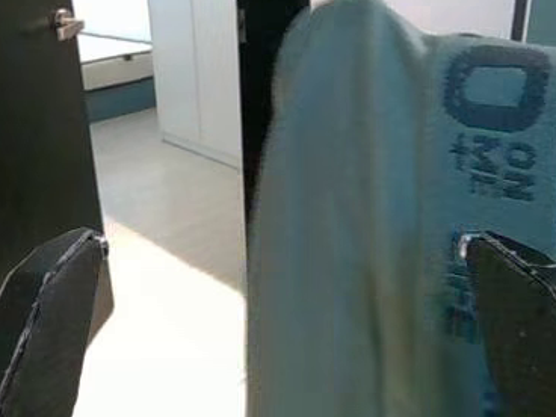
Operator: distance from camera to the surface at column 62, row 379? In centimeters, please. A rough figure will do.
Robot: Roughly 9 cm.
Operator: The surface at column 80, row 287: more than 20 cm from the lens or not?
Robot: No.
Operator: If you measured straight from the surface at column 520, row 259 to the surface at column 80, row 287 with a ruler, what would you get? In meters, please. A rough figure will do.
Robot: Roughly 0.07 m.
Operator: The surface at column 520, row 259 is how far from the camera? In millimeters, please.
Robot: Roughly 99 mm.
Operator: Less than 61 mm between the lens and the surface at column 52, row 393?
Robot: No.
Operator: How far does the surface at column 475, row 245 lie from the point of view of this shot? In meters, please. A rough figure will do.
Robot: Roughly 0.11 m.
